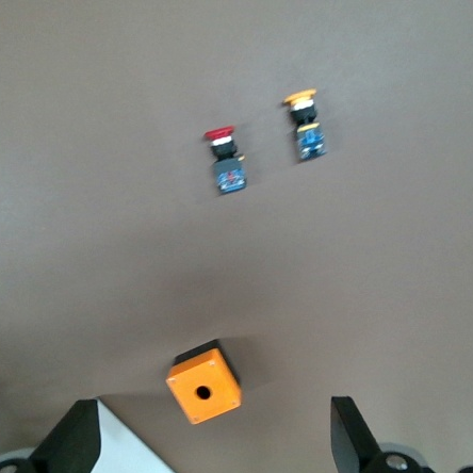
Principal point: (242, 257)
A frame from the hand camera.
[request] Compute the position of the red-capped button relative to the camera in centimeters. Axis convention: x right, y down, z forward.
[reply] -2.1, -12.0, 51.1
